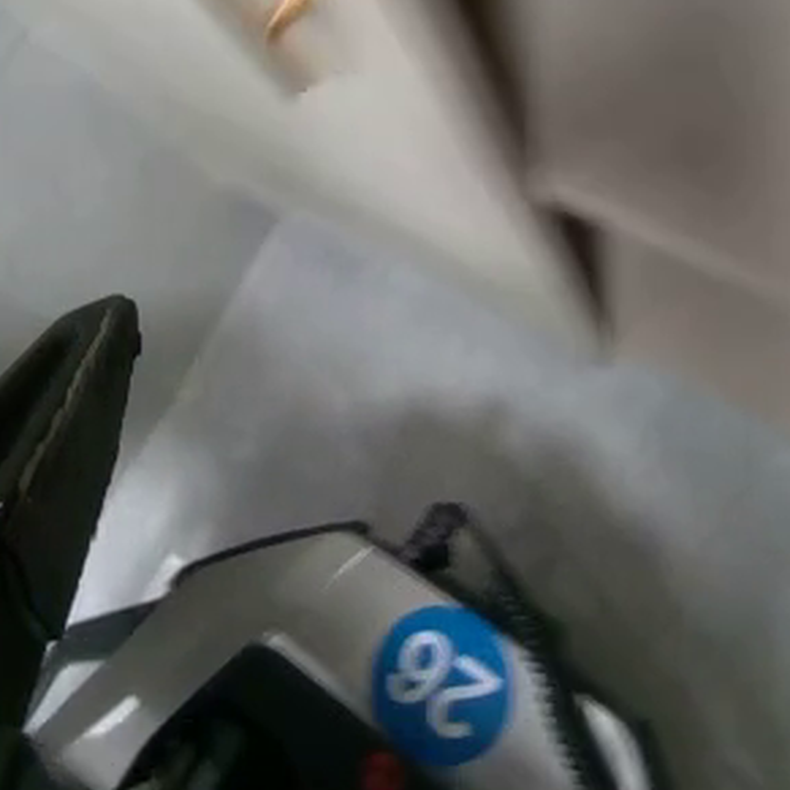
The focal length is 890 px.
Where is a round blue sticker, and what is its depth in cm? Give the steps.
Location: (443, 680)
Edges: (441, 606), (441, 764)
Span in pixels = 764 - 606 = 158 px
Physical span ≈ 9.4 cm
Distance = focal length · physical span / span in pixels = 890 · 9.4 / 158 = 52.9 cm
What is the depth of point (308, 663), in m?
0.590
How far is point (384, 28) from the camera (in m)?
0.296
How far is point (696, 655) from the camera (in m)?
0.738
